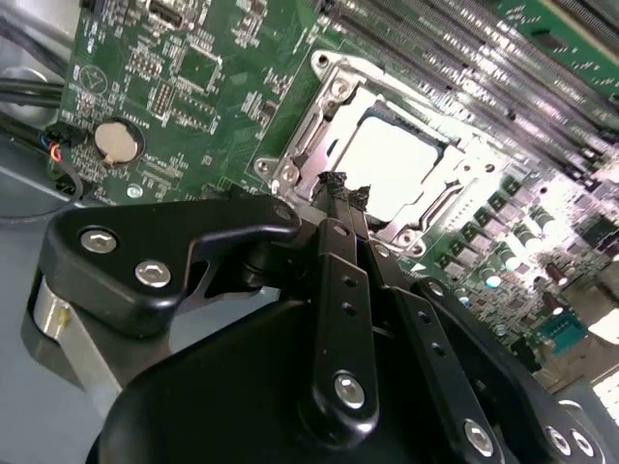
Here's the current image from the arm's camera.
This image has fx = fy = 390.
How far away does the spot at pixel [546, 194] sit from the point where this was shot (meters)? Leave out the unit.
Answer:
0.191
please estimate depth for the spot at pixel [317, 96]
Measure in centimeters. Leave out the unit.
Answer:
16.6
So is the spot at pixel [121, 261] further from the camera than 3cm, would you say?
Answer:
yes
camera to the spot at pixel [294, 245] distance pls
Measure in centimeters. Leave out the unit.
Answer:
11.5
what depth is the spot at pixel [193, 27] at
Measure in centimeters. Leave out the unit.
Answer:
15.8
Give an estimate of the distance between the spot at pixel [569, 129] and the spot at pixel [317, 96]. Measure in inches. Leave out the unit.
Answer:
4.5
